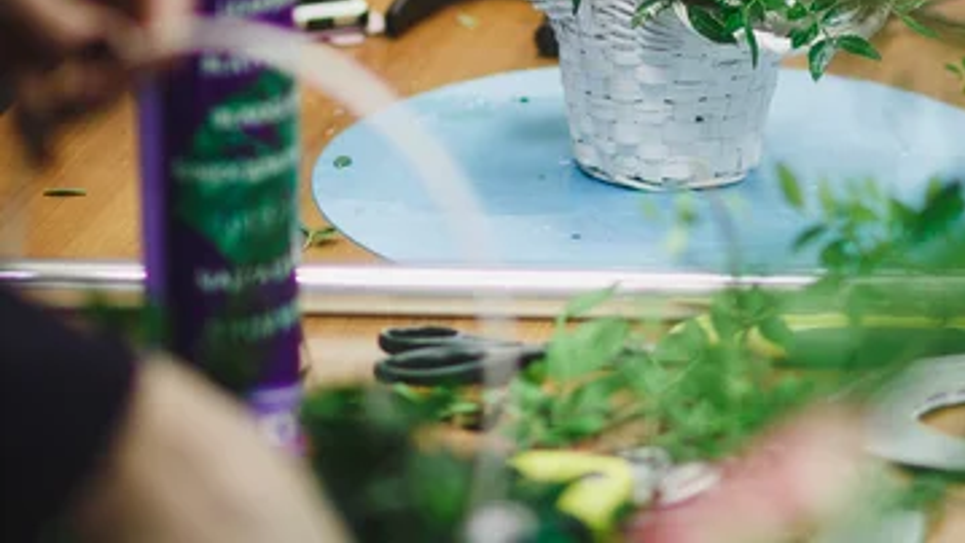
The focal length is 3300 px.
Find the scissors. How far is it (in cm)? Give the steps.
Location: (450, 356)
Edge pixels: (377, 361), (544, 356)
Apparent size = √((544 - 377)² + (361 - 356)²) = 167 px
Actual size ≈ 7.0 cm
Distance from the camera = focal length × actual size / apparent size = 3300 × 7.0 / 167 = 138.3 cm
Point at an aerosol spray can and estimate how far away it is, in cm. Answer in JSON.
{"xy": [227, 149], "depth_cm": 122.0}
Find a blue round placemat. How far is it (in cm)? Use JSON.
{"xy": [649, 221], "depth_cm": 156.0}
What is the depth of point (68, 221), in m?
1.559
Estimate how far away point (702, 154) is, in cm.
159.0
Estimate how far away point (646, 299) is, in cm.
143.6
